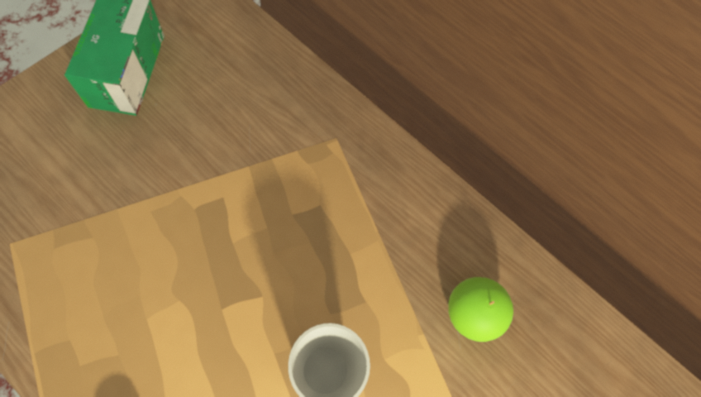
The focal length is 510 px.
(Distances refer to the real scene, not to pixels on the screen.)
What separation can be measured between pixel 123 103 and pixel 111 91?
27 mm

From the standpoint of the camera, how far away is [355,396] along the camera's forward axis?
48.3 cm

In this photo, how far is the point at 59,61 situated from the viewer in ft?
2.309

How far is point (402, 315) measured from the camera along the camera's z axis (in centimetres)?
61.6

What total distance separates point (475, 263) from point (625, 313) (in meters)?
0.376

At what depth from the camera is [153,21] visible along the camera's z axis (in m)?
0.686

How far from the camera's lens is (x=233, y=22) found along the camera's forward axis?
2.471 feet

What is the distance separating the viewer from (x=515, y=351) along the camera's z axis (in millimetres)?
613

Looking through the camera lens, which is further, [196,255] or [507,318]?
[196,255]

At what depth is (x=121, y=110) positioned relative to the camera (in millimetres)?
674

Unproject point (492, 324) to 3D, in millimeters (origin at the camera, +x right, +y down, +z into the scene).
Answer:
(155, 138, 560)

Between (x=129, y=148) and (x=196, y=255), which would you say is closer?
(x=196, y=255)

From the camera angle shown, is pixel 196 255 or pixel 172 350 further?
pixel 196 255

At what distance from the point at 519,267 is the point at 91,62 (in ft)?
1.931

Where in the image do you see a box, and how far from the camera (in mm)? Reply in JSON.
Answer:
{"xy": [116, 55], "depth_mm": 628}

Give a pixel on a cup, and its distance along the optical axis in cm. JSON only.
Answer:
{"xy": [329, 362], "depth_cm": 58.5}

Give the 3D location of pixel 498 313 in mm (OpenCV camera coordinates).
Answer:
(163, 127, 561)

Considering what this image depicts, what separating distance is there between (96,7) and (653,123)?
0.682 metres

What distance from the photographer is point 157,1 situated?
0.755 m
